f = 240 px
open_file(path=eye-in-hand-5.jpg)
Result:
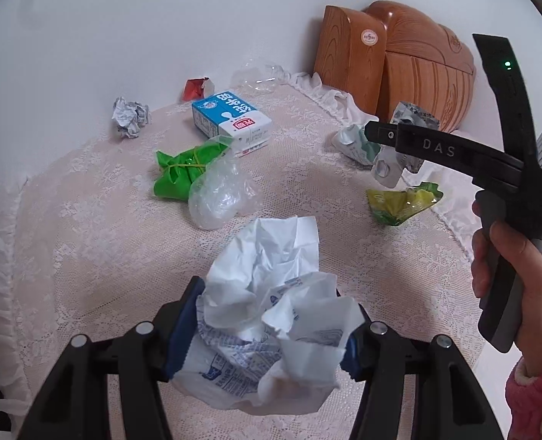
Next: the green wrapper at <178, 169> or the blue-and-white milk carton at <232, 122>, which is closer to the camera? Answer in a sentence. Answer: Comparing the green wrapper at <178, 169> with the blue-and-white milk carton at <232, 122>, the nearer to the camera is the green wrapper.
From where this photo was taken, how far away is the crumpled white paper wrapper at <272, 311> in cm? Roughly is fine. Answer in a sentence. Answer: The crumpled white paper wrapper at <272, 311> lies at roughly 9 cm from the camera.
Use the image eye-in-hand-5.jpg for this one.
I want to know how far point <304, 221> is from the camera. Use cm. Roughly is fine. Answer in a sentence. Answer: Along the camera's viewing axis, point <304, 221> is 13 cm out.
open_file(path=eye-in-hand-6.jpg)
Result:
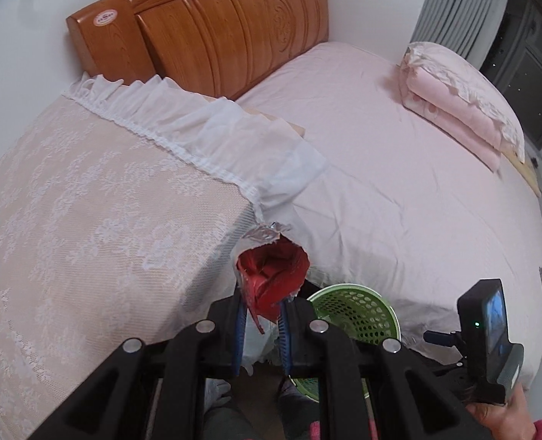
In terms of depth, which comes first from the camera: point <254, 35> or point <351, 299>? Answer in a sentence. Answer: Of point <254, 35> and point <351, 299>, the lower depth value goes to point <351, 299>.
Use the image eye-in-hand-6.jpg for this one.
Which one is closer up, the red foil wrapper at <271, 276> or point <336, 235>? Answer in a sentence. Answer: Measured from the camera, the closer of the red foil wrapper at <271, 276> and point <336, 235> is the red foil wrapper at <271, 276>.
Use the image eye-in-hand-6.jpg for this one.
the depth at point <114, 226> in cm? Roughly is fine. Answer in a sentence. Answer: The distance from the camera to point <114, 226> is 19 cm.
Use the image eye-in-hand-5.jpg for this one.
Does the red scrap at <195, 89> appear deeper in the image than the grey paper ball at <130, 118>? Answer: yep
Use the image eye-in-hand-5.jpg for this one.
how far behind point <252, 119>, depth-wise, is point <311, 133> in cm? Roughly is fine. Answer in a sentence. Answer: The extra depth of point <311, 133> over point <252, 119> is 6 cm.
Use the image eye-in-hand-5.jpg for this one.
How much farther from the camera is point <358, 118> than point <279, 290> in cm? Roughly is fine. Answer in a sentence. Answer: The depth gap between point <279, 290> and the farther point <358, 118> is 27 cm.
